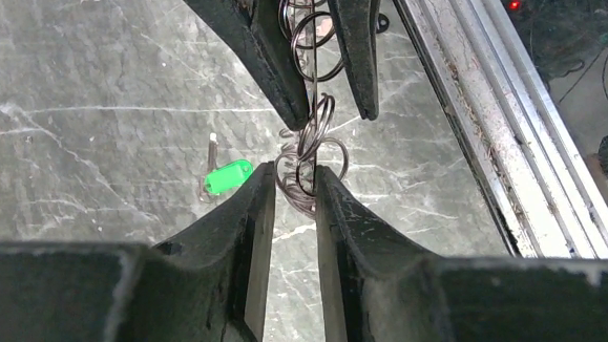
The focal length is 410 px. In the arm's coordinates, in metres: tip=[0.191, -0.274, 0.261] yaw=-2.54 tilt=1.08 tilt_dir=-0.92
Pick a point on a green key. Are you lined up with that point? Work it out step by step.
Green key: at (230, 176)
Spot straight below the gripper: (301, 174)
Error right in the picture ~ -0.020 m
Error up in the picture ~ -0.002 m
Picture right, in the arm's axes = (cos(yaw), sin(yaw)) = (cos(-2.54), sin(-2.54)) = (-0.824, -0.566)
Picture up, in the arm's axes = (-sin(yaw), cos(yaw)) = (0.566, -0.824)
Move = error right * picture right + error up * picture up = -0.020 * (-0.824, -0.566) + (-0.002) * (0.566, -0.824) = (0.015, 0.013) m
Goal = tip + move = (0.191, -0.274) + (0.015, 0.013) = (0.206, -0.261) m
Distance to move = sqrt(0.015**2 + 0.013**2) = 0.01985 m
Lined up (within 0.02 m)? 0.01985 < 0.02, so yes
